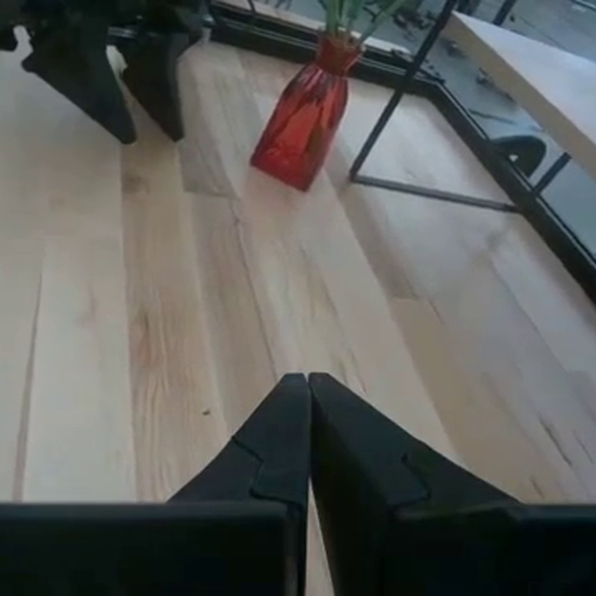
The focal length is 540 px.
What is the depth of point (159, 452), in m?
0.236
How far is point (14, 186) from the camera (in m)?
0.322
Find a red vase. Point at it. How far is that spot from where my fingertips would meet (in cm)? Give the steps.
Where the fingertips would meet: pixel (307, 392), depth ≈ 10.9 cm
Red vase: pixel (292, 149), depth ≈ 41.4 cm
Forward = object depth - fingertip depth = 41.4 - 10.9 = 30.5 cm
Right of the fingertips ≈ 1.8 cm
Down from the fingertips ≈ -13.5 cm
Total distance = sqrt(forward^2 + right^2 + down^2) = sqrt(30.5^2 + 1.8^2 + (-13.5)^2) = 33.4 cm
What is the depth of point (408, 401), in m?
0.308
